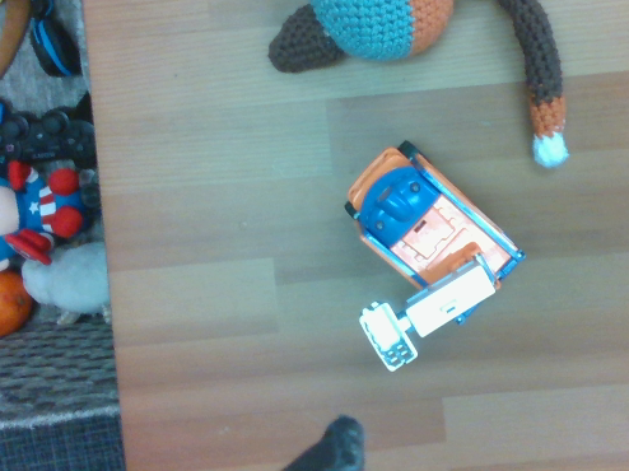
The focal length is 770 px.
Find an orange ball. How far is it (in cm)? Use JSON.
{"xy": [8, 304], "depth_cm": 80.9}
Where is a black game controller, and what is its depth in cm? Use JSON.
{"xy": [59, 134], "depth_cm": 84.7}
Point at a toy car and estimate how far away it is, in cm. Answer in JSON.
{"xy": [415, 219], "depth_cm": 37.6}
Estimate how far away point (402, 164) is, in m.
0.396
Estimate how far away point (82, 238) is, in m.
0.858
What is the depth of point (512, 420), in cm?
44.2
